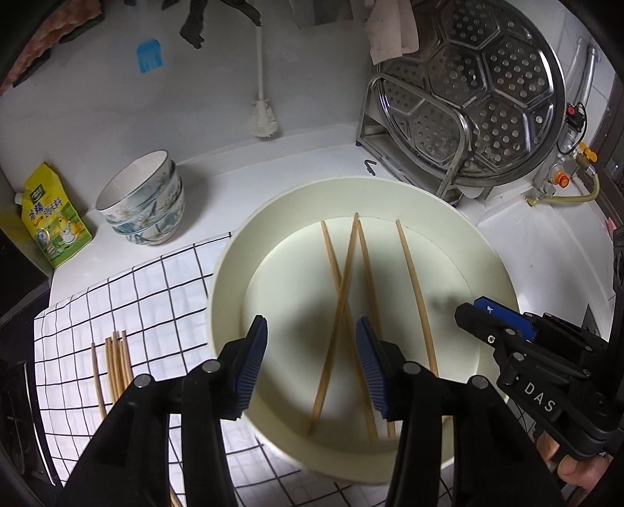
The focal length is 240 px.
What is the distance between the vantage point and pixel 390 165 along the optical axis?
1.218 ft

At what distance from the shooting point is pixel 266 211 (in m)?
0.222

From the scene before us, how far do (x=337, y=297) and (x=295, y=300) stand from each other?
0.137ft

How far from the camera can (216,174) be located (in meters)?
0.368

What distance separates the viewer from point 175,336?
0.225 meters

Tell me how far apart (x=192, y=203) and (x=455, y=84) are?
0.423 metres

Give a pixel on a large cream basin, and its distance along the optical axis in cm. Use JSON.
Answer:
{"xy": [234, 273], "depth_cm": 20.6}

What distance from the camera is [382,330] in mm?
218

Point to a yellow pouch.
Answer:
(51, 218)

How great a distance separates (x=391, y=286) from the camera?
24.4 centimetres

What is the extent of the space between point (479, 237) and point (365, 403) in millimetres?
213

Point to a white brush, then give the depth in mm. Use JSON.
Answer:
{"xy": [261, 117], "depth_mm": 315}

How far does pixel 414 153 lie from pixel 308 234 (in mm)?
224

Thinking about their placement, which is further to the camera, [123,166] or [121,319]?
[123,166]

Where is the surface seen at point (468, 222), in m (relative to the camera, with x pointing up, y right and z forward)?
(0.044, 0.178, 0.227)

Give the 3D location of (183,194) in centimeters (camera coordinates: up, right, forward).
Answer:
(8.8, -16.8, 27.2)

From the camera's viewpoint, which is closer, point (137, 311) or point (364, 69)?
point (137, 311)

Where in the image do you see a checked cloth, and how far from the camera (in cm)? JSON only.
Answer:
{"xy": [156, 289], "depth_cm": 24.6}

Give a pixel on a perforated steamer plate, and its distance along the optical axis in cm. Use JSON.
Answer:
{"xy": [472, 90], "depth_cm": 19.1}

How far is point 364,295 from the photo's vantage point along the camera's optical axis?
23.7cm

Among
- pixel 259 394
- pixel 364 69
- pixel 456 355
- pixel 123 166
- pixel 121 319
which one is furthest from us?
pixel 364 69

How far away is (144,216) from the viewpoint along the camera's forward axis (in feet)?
0.724
